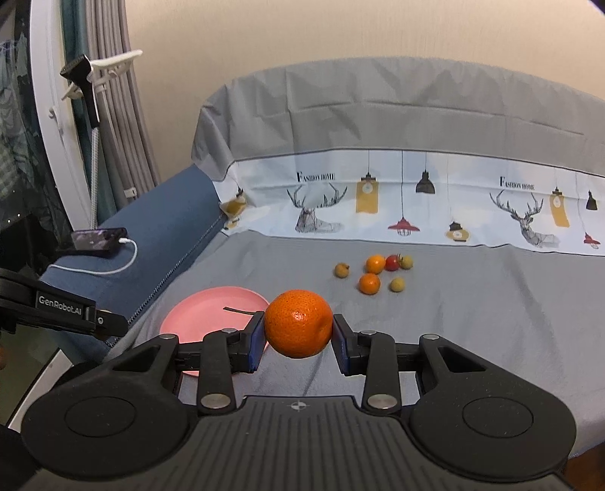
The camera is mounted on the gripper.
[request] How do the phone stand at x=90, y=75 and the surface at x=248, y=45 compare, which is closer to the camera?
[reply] phone stand at x=90, y=75
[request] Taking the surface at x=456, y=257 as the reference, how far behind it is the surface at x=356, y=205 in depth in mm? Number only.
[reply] 211
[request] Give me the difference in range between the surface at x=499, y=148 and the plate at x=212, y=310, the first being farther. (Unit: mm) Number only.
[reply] 128
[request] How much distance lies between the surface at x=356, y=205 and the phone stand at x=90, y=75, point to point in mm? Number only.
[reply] 918
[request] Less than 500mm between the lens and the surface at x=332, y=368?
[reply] yes
